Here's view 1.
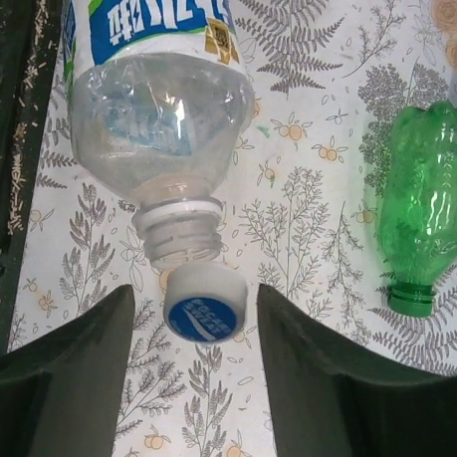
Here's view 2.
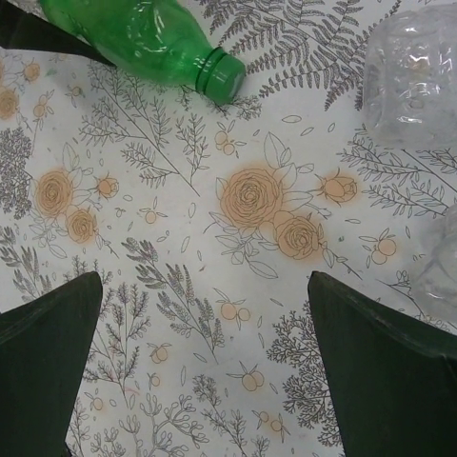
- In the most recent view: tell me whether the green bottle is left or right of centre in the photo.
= left
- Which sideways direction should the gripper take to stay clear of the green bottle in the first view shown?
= left
